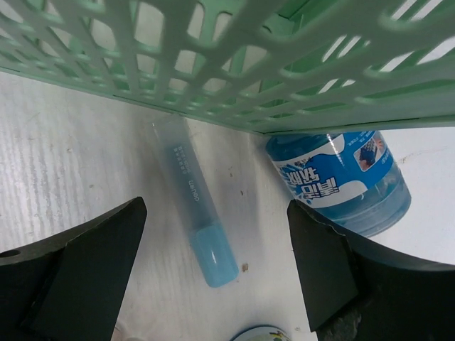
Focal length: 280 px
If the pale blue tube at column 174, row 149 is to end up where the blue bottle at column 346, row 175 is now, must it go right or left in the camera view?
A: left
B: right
B
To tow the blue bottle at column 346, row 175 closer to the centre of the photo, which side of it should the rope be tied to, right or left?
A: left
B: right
A
